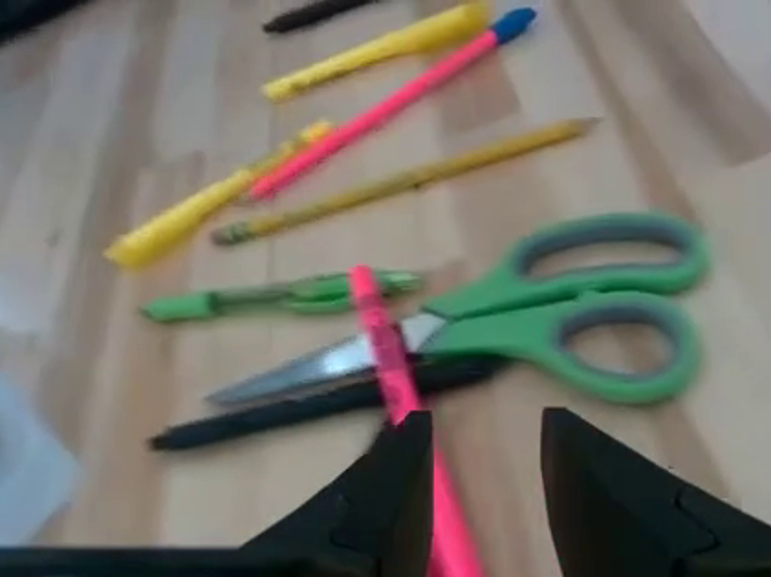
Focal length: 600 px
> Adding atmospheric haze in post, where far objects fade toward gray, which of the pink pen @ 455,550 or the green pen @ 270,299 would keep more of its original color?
The pink pen
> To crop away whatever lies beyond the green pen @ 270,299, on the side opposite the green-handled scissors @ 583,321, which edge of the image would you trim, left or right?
Left
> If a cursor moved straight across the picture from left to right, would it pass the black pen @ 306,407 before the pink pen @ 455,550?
Yes
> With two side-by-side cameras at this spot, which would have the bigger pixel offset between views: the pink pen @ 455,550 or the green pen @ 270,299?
The pink pen
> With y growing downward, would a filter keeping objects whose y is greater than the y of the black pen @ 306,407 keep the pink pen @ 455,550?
Yes
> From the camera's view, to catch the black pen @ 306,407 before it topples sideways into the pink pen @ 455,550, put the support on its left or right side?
Right
